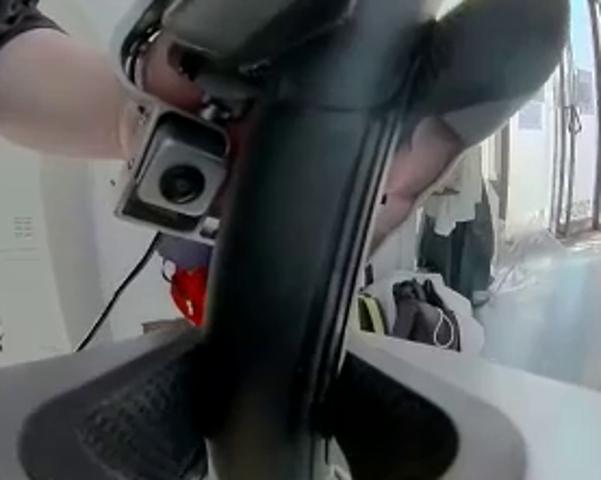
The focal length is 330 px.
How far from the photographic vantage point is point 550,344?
1.38 m

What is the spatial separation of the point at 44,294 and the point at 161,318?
25.86 inches

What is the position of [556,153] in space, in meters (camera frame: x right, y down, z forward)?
(2.148, -0.637, 2.312)

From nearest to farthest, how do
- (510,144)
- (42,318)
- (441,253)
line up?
1. (42,318)
2. (441,253)
3. (510,144)

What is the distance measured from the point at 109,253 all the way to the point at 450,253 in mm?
1554

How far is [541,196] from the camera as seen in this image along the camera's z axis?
2.39 meters

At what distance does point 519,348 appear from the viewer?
1391 mm

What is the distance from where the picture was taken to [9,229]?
2.558ft

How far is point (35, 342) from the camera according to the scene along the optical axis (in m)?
0.89

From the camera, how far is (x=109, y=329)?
136.3 centimetres

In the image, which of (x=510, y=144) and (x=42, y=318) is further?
(x=510, y=144)

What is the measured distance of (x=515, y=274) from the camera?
189.8 centimetres

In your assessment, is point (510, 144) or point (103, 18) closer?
point (103, 18)

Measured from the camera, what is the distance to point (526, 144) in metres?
2.20

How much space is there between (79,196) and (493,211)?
248.2cm

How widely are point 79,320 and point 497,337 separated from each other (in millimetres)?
1804

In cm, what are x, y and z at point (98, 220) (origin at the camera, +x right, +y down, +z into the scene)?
(-84.8, -6.0, 124.0)

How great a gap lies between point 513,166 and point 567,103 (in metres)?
0.90

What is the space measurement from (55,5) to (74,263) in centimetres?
92.5

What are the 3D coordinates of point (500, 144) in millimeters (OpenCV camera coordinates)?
(1435, -632, 2091)

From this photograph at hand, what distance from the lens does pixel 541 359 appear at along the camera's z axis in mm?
1299

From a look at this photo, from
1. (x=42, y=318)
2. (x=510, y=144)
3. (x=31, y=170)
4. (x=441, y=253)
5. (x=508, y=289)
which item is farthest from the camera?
(x=510, y=144)
